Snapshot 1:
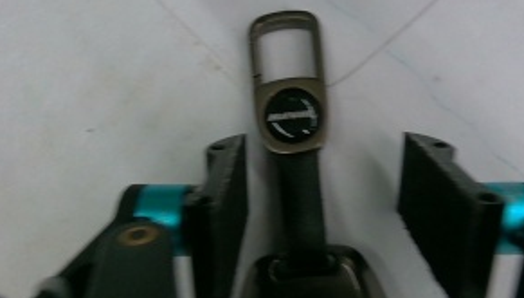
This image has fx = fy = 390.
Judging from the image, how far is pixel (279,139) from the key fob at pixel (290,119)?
0.6 cm
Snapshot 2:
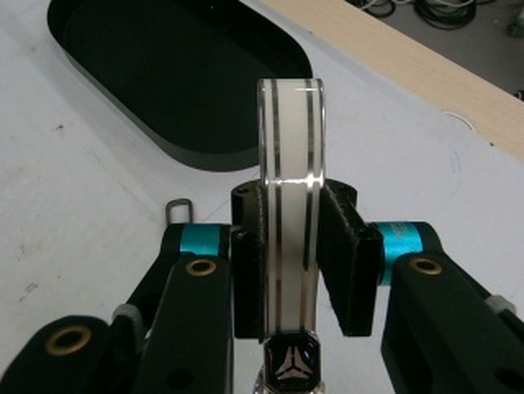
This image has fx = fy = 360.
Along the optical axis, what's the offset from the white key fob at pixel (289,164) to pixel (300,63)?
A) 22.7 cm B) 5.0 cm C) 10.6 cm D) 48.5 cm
A
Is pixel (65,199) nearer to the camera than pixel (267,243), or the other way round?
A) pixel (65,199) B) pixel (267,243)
B
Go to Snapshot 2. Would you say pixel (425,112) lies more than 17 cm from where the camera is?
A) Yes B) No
A
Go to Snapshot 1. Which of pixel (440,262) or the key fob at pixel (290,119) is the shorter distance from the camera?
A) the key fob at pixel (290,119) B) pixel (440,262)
B
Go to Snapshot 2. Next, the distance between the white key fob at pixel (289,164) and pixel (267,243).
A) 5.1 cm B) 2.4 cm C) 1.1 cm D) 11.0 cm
B
